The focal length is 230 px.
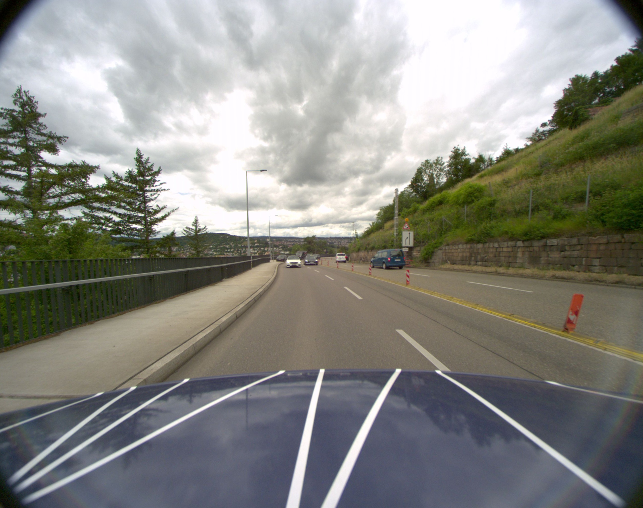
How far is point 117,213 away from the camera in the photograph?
53.6 ft

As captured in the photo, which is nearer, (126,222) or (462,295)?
(462,295)

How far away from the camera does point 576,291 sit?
8.30m

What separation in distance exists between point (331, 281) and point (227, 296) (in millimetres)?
6818

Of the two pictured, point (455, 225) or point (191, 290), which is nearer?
point (191, 290)

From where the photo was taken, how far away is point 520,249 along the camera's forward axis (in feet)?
39.0

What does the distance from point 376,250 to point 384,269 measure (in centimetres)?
831

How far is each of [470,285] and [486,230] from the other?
232 inches

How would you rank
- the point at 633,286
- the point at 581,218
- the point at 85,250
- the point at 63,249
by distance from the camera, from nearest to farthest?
the point at 63,249, the point at 85,250, the point at 633,286, the point at 581,218

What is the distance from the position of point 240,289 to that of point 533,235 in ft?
47.5

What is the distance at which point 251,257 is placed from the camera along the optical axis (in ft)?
76.5

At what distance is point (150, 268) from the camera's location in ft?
21.2

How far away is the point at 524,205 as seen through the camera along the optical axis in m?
13.8

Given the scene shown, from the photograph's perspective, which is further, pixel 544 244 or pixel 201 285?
pixel 544 244

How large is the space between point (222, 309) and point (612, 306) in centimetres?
1078

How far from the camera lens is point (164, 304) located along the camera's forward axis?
6942 mm

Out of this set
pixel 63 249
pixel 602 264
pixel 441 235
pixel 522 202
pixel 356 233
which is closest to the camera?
pixel 63 249

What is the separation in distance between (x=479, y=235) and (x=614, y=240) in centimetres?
641

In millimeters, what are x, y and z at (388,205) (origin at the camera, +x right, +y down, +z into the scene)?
(15059, -11612, 51726)

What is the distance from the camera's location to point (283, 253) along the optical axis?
2394 inches

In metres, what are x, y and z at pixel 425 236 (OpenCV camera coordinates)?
(9.63, -1.84, 21.10)

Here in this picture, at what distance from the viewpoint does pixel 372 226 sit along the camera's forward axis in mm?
55517

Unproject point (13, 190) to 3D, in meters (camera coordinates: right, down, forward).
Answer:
(-13.62, -2.91, 9.93)
